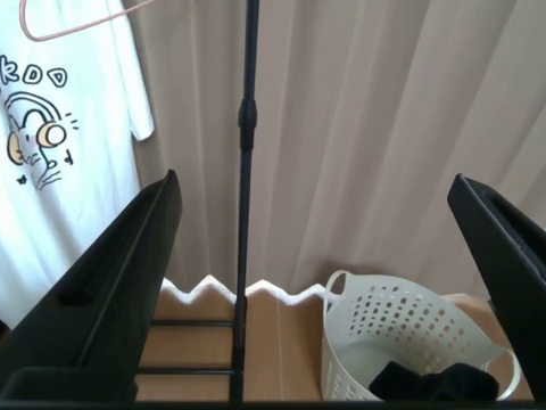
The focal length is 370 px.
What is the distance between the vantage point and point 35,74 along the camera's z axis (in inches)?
25.63

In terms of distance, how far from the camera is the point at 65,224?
2.844 ft

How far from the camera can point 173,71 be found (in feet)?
2.706

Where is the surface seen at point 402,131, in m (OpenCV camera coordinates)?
(0.325, -0.184, 0.913)

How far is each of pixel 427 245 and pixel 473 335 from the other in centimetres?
35.4

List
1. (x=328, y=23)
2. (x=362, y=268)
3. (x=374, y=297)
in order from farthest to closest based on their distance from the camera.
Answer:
(x=362, y=268), (x=374, y=297), (x=328, y=23)

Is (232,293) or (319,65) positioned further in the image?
(232,293)

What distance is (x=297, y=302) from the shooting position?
134.4cm

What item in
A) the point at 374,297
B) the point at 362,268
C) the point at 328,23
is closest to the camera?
the point at 328,23

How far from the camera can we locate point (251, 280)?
134.4 cm

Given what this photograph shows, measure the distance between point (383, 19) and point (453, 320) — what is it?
778 mm

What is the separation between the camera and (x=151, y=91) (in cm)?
82.0

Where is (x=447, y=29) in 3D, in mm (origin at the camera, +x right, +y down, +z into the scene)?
(367, -368, 756)

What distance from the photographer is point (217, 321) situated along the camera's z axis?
124.6cm

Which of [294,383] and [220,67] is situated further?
[294,383]

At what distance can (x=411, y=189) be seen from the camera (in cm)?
104.9

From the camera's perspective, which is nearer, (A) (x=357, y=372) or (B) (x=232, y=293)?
(A) (x=357, y=372)

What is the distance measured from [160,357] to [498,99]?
1.173 meters

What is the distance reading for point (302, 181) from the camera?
3.371ft

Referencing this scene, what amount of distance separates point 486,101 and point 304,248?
2.119ft

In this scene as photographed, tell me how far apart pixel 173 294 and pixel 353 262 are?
636 mm

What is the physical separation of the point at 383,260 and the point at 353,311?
254 mm

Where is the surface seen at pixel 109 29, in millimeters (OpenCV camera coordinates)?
(-302, -328, 703)
